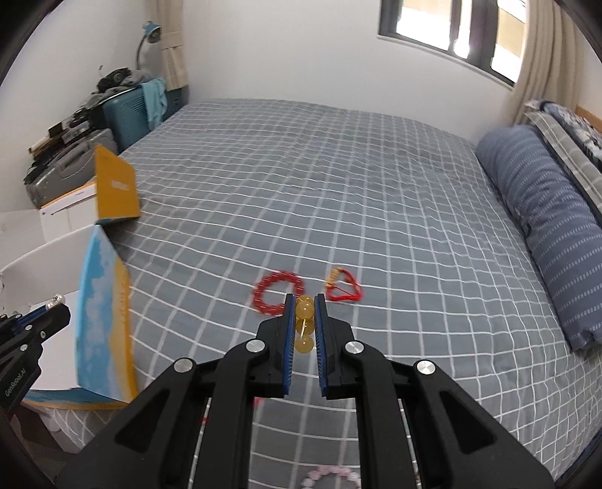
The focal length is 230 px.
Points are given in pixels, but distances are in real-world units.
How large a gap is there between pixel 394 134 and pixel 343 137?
22.2 centimetres

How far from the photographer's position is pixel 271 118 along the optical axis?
839 mm

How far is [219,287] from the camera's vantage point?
326 mm

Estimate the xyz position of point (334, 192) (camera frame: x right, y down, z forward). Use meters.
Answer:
(0.063, -0.127, 0.541)

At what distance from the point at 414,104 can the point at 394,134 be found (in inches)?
10.45

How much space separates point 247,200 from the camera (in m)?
0.493

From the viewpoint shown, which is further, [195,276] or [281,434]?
[195,276]

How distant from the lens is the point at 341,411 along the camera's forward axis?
216 mm

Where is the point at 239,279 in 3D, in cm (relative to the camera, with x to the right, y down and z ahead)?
(-10.5, 5.2, 34.2)

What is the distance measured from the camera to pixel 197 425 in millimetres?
46

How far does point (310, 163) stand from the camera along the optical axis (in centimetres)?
63.8

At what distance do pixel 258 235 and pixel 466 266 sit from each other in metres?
0.420

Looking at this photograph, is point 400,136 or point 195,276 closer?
point 195,276

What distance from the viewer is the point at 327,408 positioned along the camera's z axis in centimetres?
21.9

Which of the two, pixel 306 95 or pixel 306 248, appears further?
pixel 306 95

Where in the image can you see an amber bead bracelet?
(304, 310)

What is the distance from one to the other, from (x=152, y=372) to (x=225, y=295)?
6.26 inches

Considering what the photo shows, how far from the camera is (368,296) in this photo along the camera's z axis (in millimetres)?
335
